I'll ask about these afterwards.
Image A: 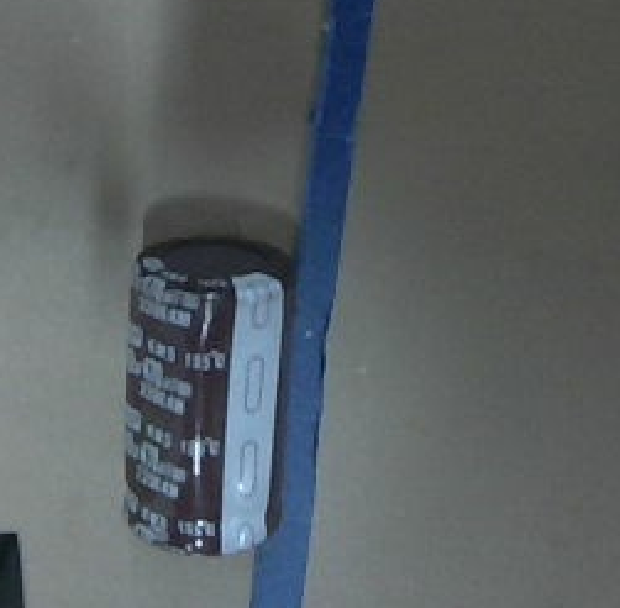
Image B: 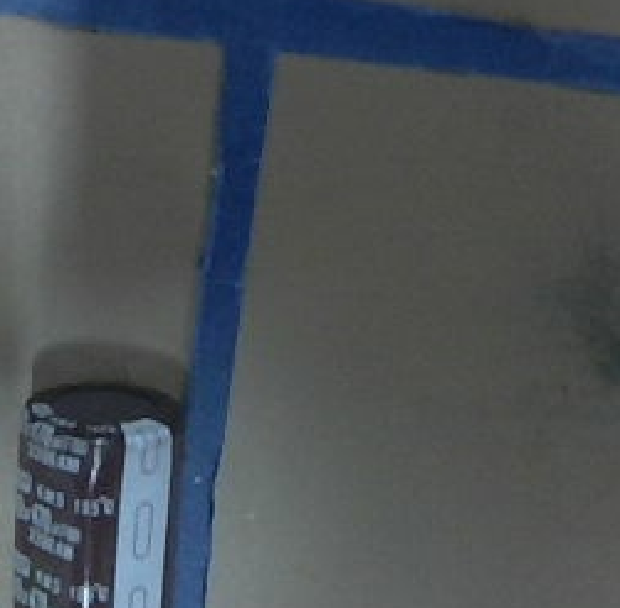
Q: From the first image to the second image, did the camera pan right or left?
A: Right.
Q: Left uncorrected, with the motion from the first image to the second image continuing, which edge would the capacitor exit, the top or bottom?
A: Bottom.
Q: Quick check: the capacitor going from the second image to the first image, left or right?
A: Right.
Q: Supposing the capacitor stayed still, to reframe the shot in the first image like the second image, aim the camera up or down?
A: Up.
